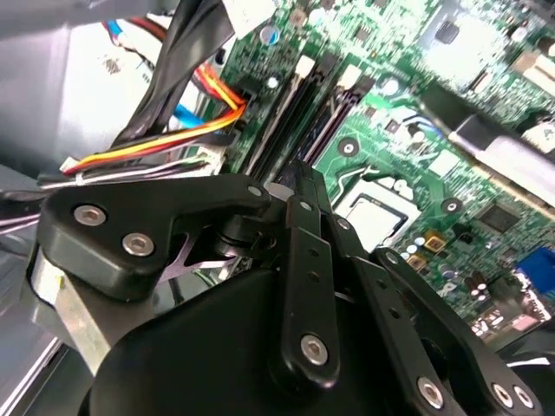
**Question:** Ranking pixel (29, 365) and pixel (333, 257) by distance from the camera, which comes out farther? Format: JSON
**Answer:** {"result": "pixel (29, 365)"}

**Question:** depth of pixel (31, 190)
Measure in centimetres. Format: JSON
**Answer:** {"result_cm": 15.6}

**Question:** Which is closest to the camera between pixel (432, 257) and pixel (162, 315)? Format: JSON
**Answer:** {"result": "pixel (162, 315)"}

